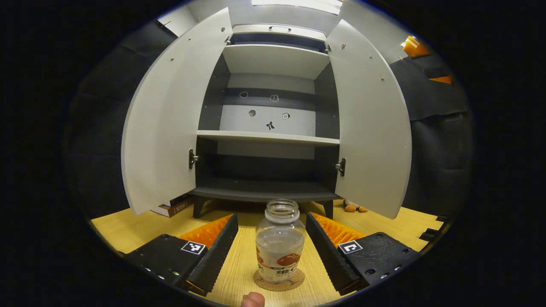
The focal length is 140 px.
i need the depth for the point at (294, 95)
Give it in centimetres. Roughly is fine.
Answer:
61 centimeters
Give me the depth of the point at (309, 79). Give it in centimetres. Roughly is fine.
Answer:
61 centimeters
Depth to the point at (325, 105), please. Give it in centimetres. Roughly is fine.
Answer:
51 centimeters
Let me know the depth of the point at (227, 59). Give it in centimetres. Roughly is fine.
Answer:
45 centimeters
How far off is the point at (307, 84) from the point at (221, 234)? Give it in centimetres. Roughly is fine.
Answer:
76 centimeters
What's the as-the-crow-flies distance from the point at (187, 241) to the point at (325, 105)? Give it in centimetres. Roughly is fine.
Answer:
61 centimeters
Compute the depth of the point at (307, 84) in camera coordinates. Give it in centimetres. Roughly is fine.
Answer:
62 centimeters
